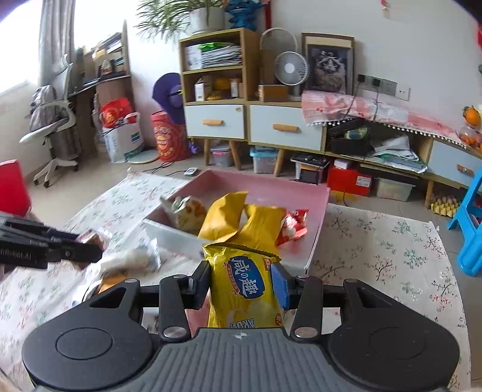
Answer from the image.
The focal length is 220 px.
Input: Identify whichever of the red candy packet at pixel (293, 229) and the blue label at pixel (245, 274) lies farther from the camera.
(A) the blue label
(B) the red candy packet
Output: (B) the red candy packet
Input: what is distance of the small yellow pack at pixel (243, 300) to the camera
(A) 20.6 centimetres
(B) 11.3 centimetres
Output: (B) 11.3 centimetres
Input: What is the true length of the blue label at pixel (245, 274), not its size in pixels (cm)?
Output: 2.6 centimetres
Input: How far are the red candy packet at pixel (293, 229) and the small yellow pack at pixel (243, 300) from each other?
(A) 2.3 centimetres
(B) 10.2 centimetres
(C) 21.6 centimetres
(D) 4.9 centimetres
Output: (C) 21.6 centimetres
